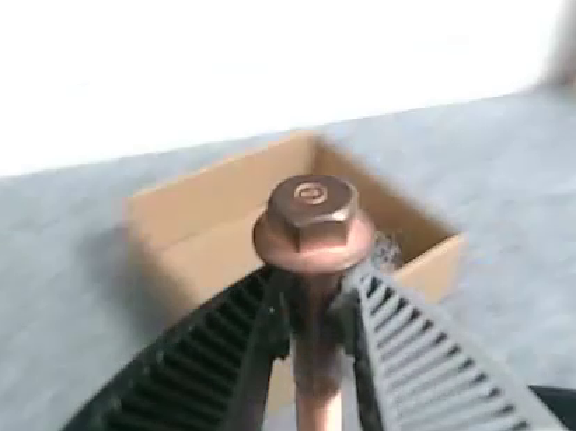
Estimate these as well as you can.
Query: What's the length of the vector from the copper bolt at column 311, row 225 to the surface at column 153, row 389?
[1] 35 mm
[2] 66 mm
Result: 1
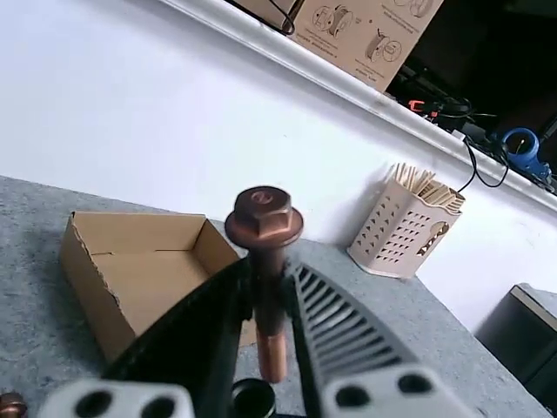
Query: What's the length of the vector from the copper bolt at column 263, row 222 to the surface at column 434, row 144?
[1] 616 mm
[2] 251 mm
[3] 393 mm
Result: 1
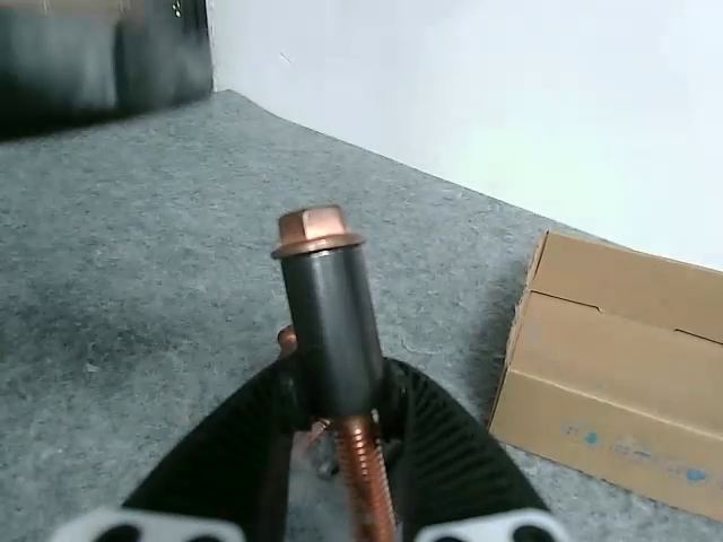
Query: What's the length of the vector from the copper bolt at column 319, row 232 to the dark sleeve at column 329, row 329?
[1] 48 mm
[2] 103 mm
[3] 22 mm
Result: 3
